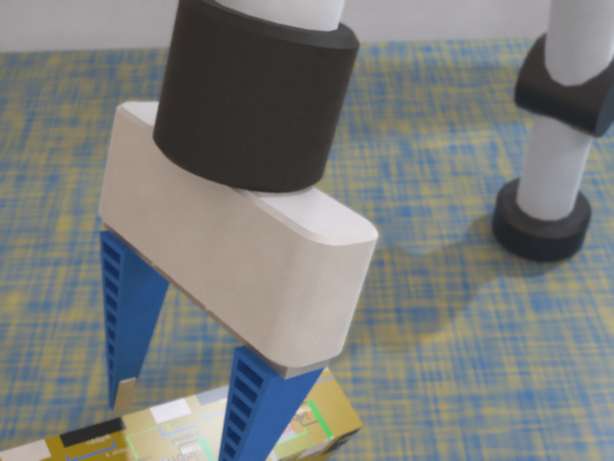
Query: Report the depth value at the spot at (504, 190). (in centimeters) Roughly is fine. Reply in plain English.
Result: About 68 cm from the camera.
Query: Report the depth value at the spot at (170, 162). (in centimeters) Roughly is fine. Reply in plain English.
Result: About 30 cm from the camera.
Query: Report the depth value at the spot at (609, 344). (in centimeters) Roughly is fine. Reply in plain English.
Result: About 61 cm from the camera.
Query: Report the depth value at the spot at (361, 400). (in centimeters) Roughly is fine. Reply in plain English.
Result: About 58 cm from the camera.
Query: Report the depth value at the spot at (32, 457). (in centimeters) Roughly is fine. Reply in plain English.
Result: About 29 cm from the camera.
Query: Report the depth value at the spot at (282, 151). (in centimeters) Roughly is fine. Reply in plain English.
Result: About 27 cm from the camera.
